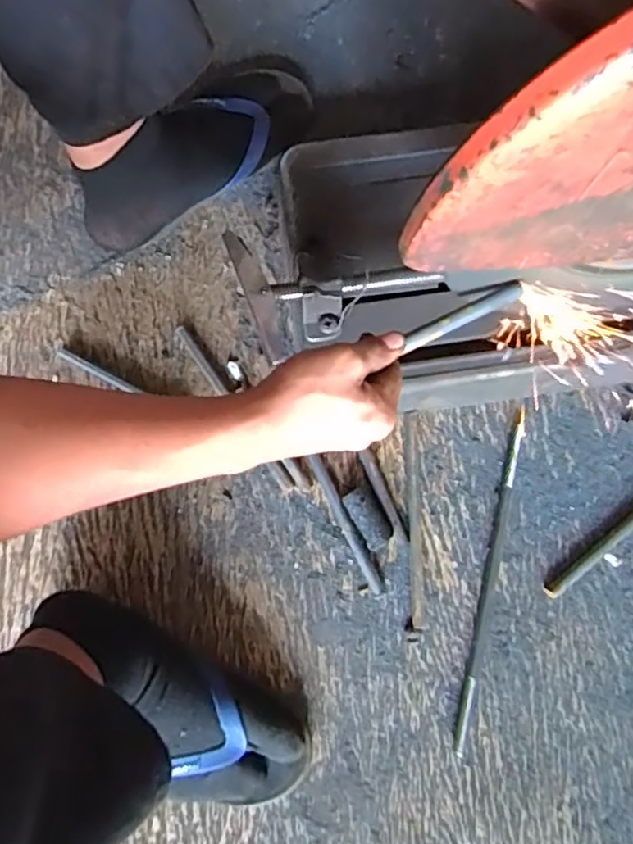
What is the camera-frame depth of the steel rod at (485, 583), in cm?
56.4
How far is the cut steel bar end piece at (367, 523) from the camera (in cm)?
56.9
